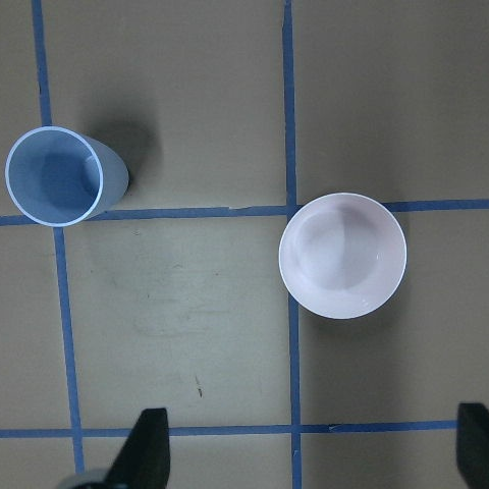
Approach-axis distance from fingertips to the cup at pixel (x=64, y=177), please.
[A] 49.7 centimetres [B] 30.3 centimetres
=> [B] 30.3 centimetres
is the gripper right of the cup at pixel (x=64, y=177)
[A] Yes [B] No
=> [A] Yes
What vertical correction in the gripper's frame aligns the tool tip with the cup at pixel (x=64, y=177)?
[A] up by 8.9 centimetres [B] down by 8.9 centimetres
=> [A] up by 8.9 centimetres
